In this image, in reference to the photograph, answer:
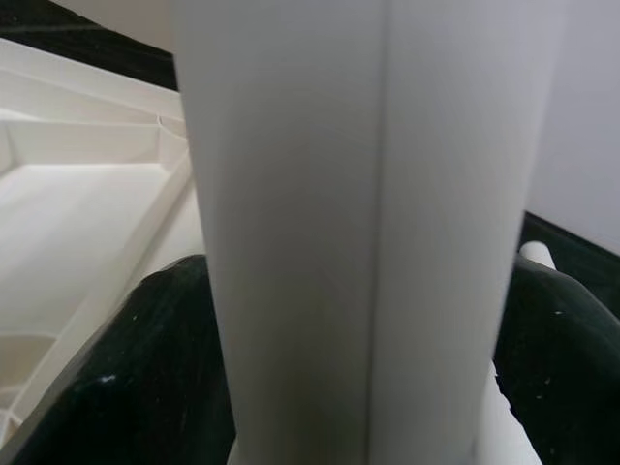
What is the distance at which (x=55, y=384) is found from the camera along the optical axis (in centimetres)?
5.9

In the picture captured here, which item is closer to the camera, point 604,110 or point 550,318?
point 550,318

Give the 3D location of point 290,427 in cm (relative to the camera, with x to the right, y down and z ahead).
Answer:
(-0.3, 3.1, 6.1)

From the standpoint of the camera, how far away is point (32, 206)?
242 mm

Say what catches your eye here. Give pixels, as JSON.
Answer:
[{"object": "leg", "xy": [358, 233]}]

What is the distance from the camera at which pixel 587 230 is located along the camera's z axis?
0.417 m

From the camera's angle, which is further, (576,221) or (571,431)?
(576,221)

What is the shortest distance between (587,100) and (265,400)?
1.427 feet

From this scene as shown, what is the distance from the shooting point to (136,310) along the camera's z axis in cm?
6.4

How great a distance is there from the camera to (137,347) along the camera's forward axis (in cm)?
5.7

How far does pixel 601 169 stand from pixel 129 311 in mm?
461

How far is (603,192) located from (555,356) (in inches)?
16.73

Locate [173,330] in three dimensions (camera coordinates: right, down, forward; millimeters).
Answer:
(-21, 16, 62)

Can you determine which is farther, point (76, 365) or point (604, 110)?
point (604, 110)

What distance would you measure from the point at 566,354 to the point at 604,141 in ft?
1.354

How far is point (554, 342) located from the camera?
6.4cm

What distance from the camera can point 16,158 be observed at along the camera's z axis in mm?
270

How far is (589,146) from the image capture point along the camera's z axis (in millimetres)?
385
